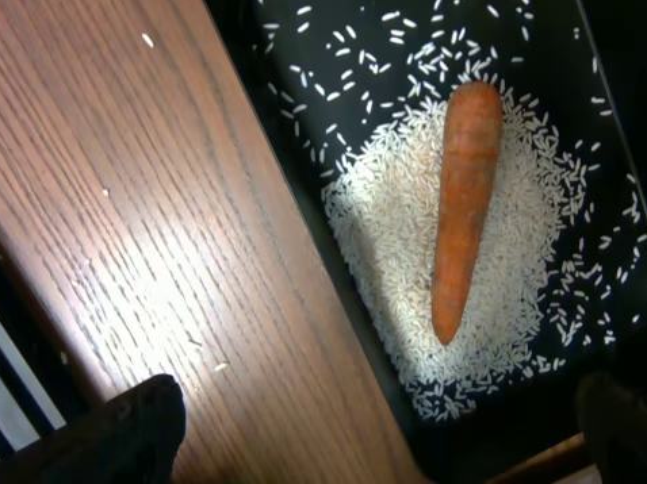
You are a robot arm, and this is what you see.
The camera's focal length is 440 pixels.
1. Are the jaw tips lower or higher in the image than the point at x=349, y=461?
Higher.
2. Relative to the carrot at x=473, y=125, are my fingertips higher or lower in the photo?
Lower.
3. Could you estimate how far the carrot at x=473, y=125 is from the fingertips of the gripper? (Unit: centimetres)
14.3 centimetres.
